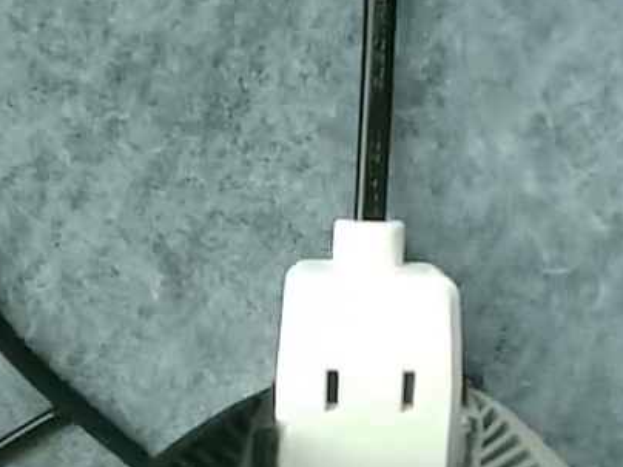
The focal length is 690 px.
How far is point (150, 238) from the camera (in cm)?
13.2
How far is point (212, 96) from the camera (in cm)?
12.5
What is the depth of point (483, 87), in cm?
11.8
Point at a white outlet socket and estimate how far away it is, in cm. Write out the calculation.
Location: (366, 318)
Opposite edges: (275, 390), (460, 393)
Size in the image = sqrt((460 - 275)^2 + (393 - 390)^2) = 185 px
Real size ≈ 3.0 cm
Depth = focal length * real size / size in the image = 690 * 3.0 / 185 = 11.2 cm
